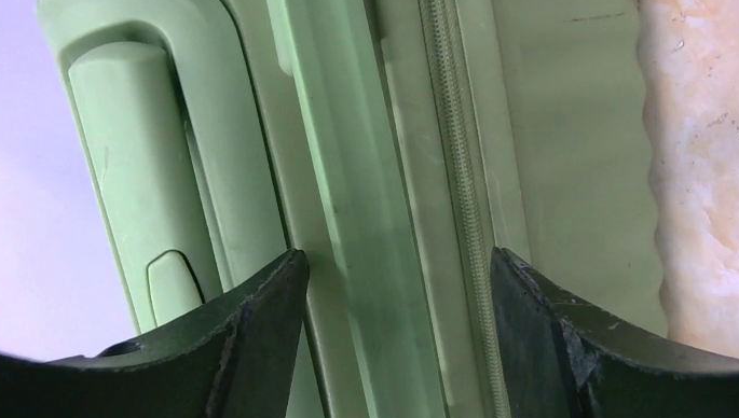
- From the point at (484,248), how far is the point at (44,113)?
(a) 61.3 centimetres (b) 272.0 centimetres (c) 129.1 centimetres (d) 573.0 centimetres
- a
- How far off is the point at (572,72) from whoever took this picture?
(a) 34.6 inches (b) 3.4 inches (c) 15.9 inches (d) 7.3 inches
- d
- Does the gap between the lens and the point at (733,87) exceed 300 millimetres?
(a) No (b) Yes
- a
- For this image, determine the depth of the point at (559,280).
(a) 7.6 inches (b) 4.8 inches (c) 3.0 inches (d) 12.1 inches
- a
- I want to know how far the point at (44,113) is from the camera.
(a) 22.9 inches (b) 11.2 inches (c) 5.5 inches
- a
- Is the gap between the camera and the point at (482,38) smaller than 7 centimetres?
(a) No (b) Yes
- a
